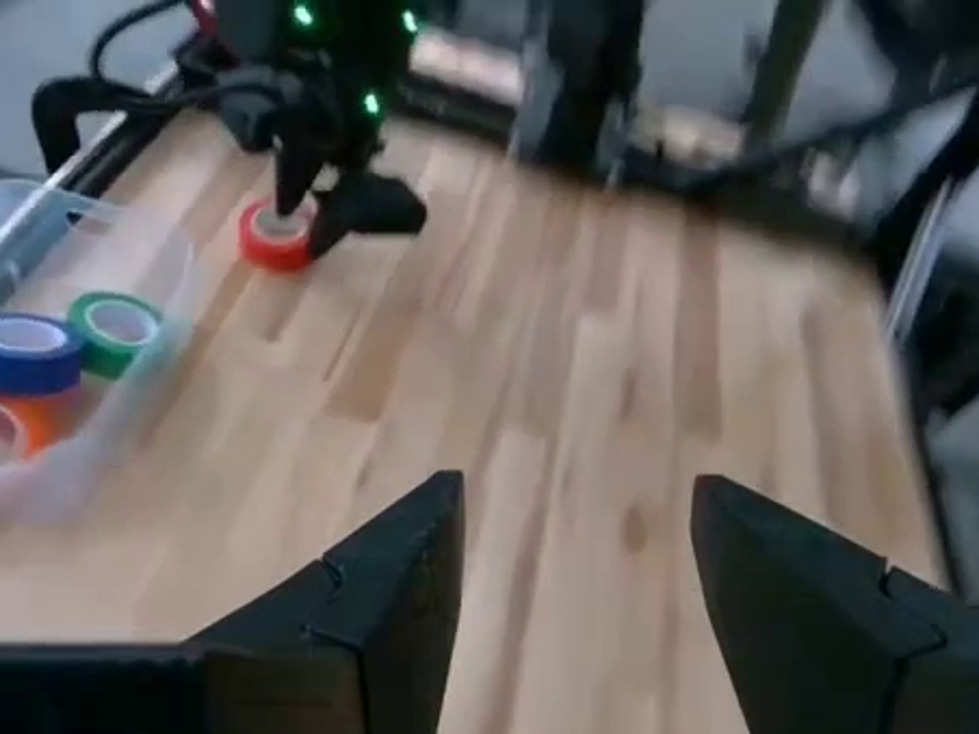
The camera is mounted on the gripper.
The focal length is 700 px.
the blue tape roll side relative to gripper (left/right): left
